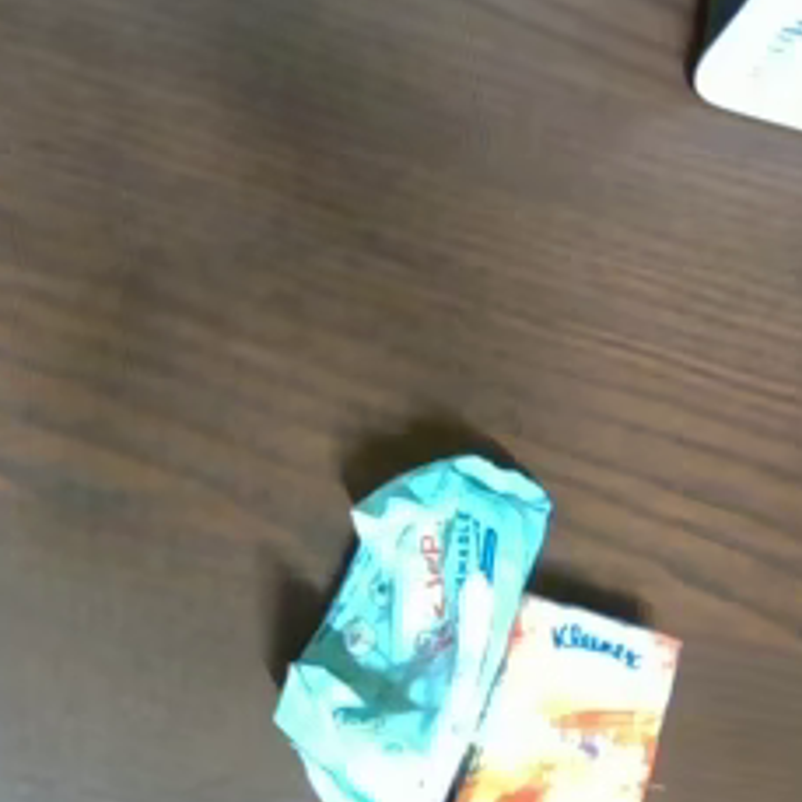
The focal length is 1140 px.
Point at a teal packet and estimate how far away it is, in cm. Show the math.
Location: (379, 716)
Edges: (324, 622), (487, 686)
Size in pixels = sqrt((487 - 324)**2 + (686 - 622)**2) = 175 px
Physical size ~ 4.9 cm
Depth = focal length * physical size / size in pixels = 1140 * 4.9 / 175 = 31.9 cm
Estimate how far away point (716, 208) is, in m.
0.401
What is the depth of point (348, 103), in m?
0.380
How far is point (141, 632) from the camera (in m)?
0.347
